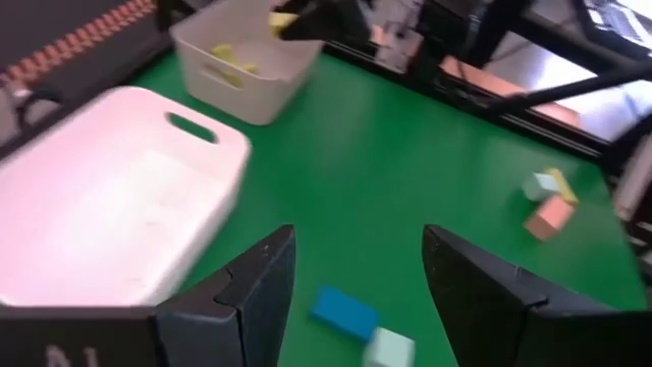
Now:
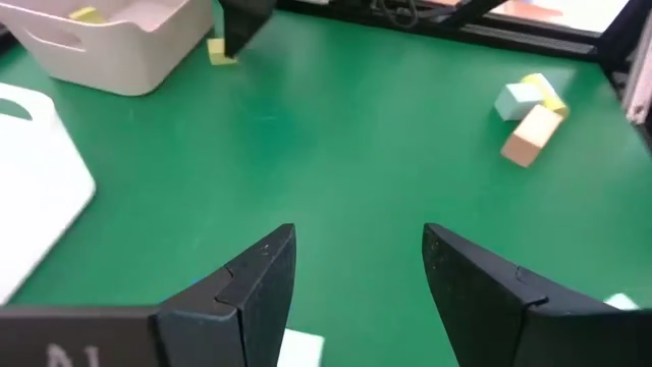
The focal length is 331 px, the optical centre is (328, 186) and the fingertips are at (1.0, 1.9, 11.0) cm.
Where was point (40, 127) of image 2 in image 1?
[219, 150]
